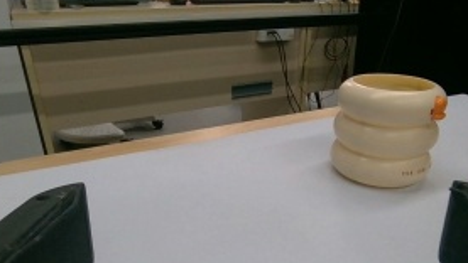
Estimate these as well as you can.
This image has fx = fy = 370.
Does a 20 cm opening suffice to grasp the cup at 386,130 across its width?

Yep

